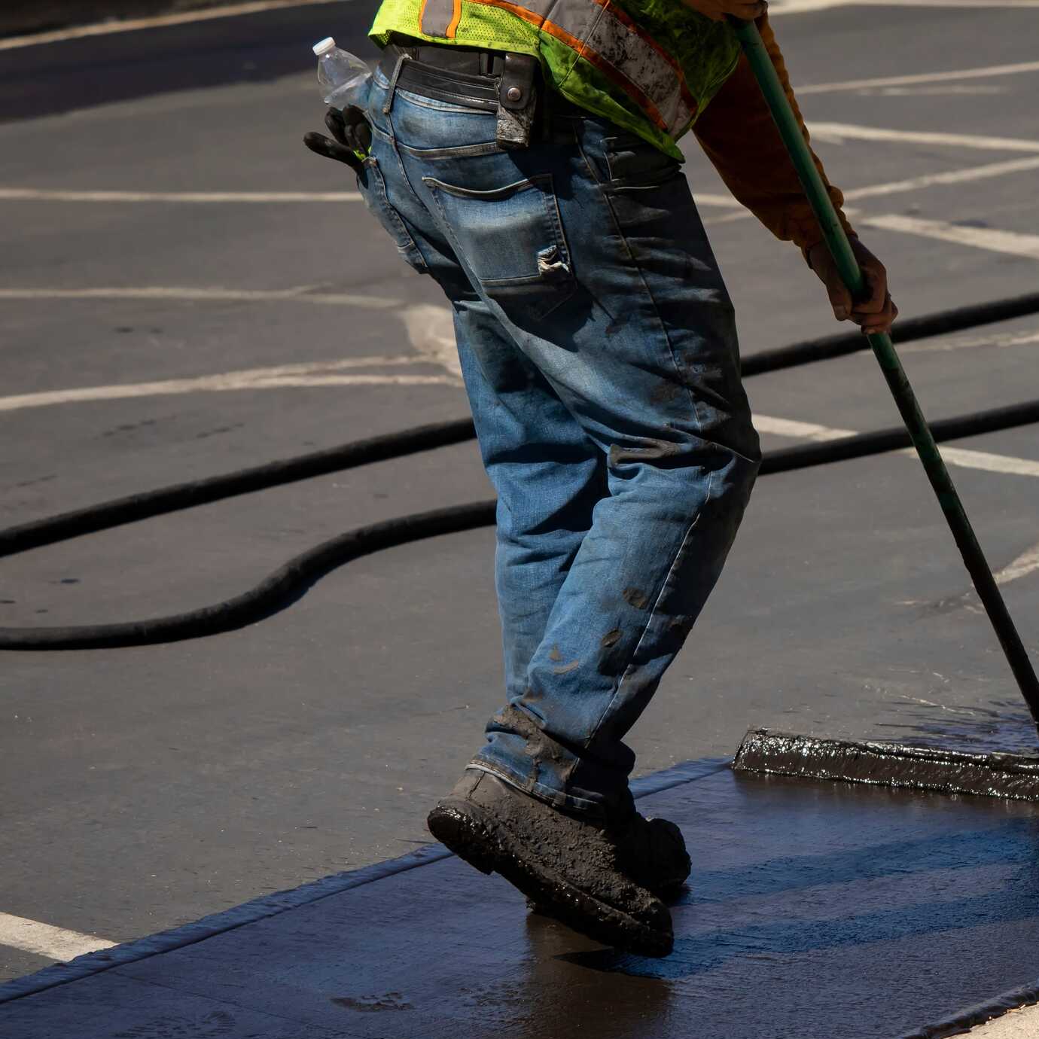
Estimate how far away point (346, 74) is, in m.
9.094
